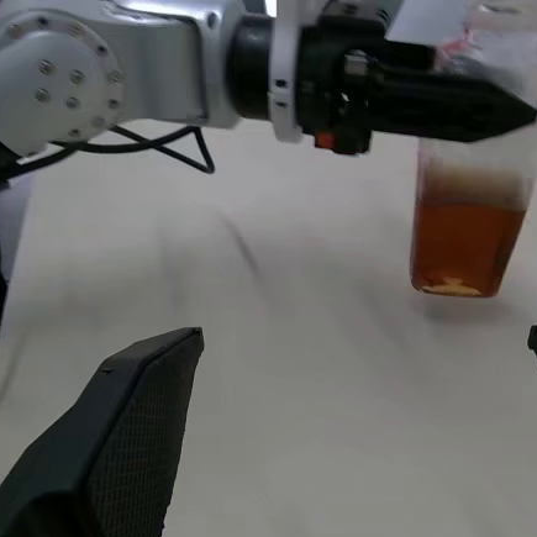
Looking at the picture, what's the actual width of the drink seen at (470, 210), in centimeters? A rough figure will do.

The drink seen at (470, 210): about 5 centimeters.

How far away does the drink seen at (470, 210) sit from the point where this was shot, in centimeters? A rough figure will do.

The camera is 26 centimeters from the drink seen at (470, 210).

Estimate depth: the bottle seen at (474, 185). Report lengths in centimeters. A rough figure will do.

I'd estimate 24 centimeters.

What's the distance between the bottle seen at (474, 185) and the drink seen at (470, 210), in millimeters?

My estimate is 16 millimeters.

